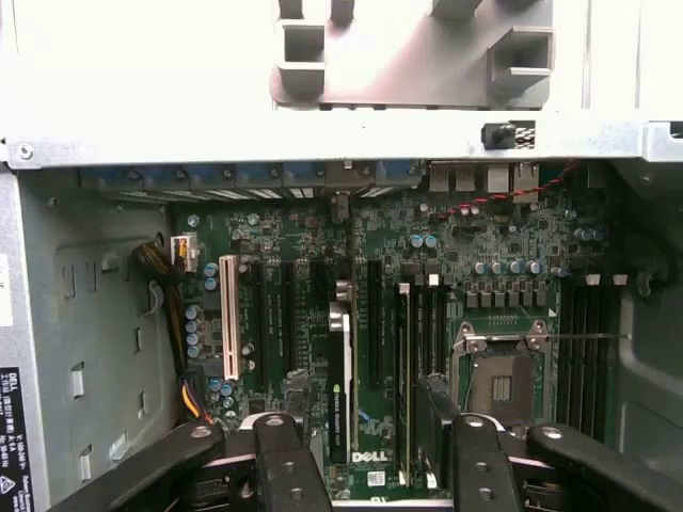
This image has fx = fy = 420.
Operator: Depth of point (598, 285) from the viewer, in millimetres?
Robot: Maybe 306 mm.
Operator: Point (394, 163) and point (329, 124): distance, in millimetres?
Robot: Approximately 44 mm.
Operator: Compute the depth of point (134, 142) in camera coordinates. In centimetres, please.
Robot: It's roughly 14.1 cm from the lens.
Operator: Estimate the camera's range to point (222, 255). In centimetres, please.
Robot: 29.6 cm, roughly.
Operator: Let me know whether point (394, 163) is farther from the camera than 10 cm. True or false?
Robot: True
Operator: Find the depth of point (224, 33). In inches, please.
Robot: About 11.6 in from the camera.
